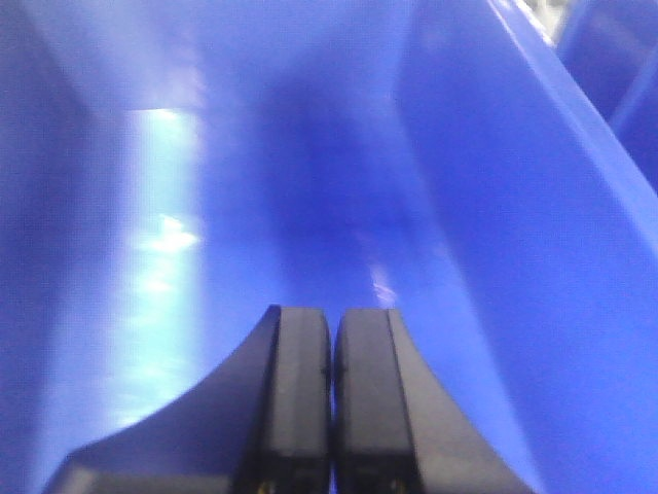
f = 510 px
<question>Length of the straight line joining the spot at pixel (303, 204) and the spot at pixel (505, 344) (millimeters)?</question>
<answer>184 mm.</answer>
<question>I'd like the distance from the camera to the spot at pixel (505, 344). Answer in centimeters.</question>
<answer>32 cm.</answer>
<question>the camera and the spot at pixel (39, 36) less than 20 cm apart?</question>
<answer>No.</answer>
